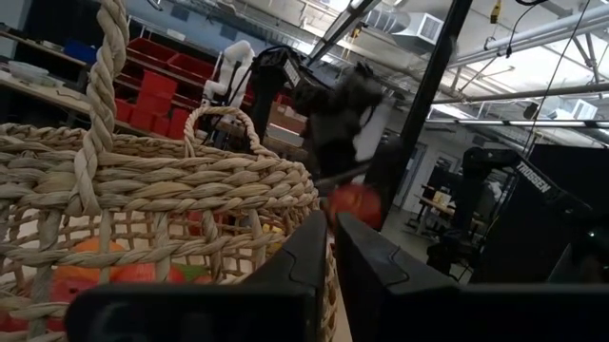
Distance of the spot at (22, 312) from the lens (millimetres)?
135 millimetres or so.

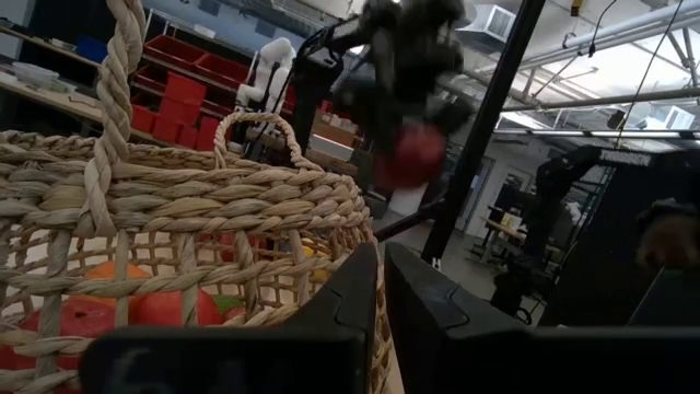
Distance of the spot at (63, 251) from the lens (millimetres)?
140 millimetres or so.

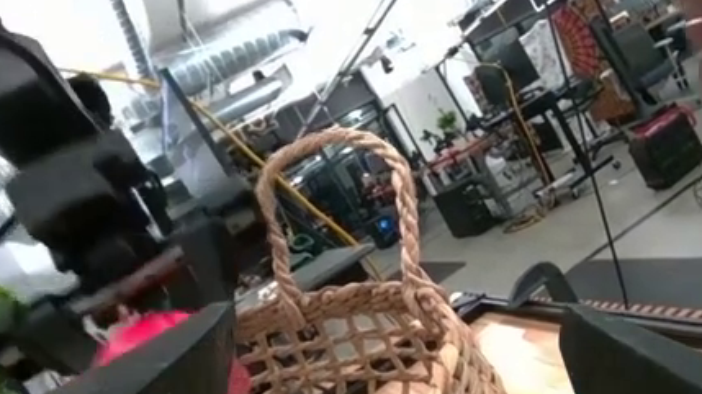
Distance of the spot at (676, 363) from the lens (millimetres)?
74 millimetres or so.

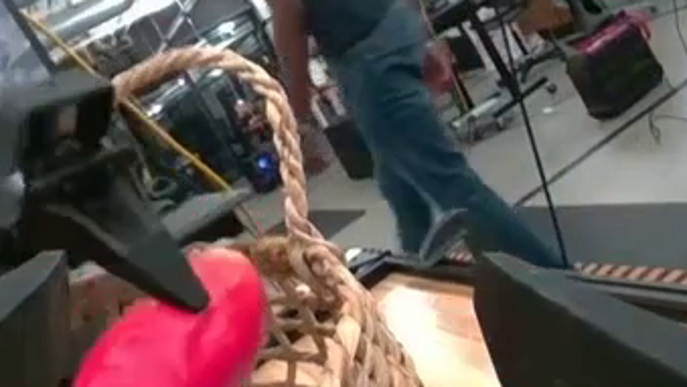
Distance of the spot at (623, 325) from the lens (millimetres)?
85 millimetres or so.

